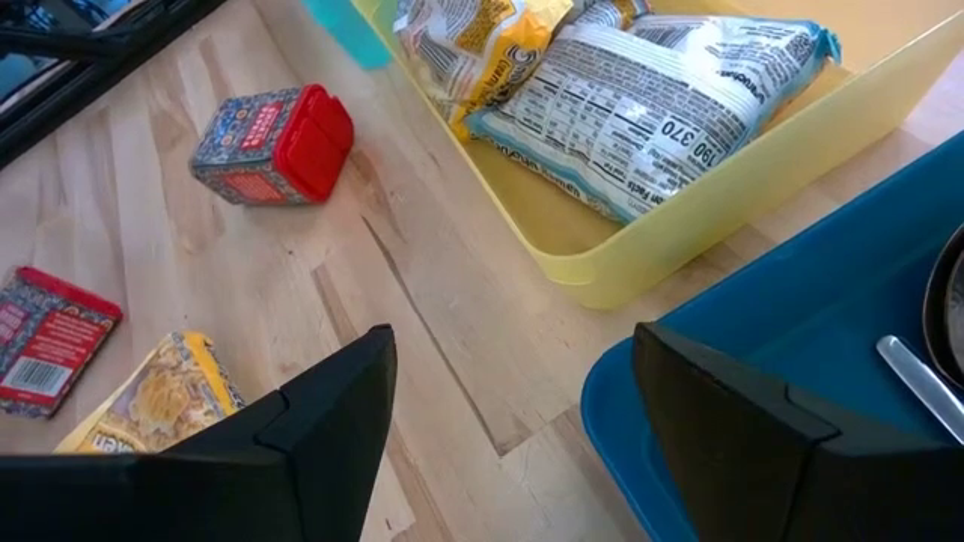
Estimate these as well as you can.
### need to line the fingers up with the small patterned red-edged box seen at (57,321), which way, left or right? Tell me briefly.
Left.

### Could you work out the full three-part move from my fingertips to the small red spice box seen at (268,158)? Measure in cm. Reply in plain English.
13.2 cm to the left, 1.6 cm up and 18.9 cm forward in the gripper frame.

### For the next grasp on the yellow tray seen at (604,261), shift left or shift right? Answer in a sentence.
For the yellow tray, it's right.

### How far must the end effector move forward until its tips are level with the small patterned red-edged box seen at (57,321)? Measure in cm. Tell me briefly.
Something like 17.4 cm.

### How far ahead of the fingertips, along the approach axis, is the yellow tray? Measure in cm. Tell me briefly.
Still 5.9 cm.

